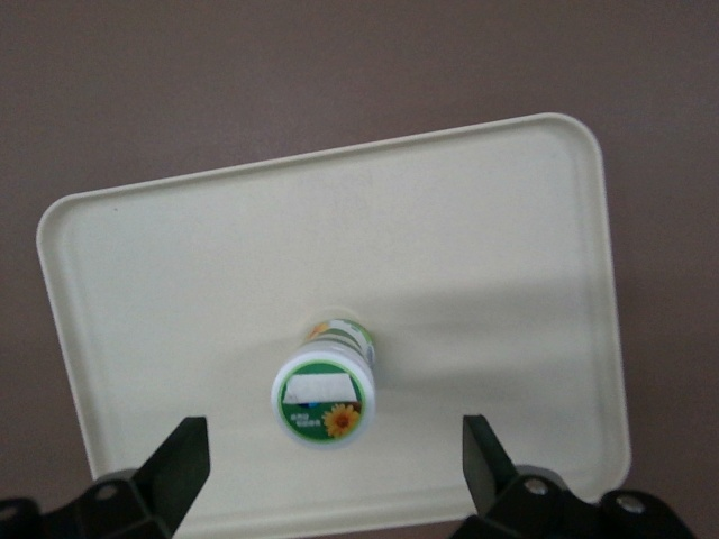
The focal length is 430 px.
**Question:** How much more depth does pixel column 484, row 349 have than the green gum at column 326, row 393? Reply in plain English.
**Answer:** Close to 8.1 cm.

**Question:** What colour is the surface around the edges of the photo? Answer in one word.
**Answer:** Brown

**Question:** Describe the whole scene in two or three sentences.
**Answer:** A cream-coloured rectangular tray with rounded corners lies at an angle on a plain brown surface. A small white container with a green label and an orange-yellow flower on its lid is on the tray. Two black gripper fingers reach in from the bottom corners.

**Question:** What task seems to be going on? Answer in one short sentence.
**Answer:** The gripper seems to be about to pick up the container or to have just put it down.

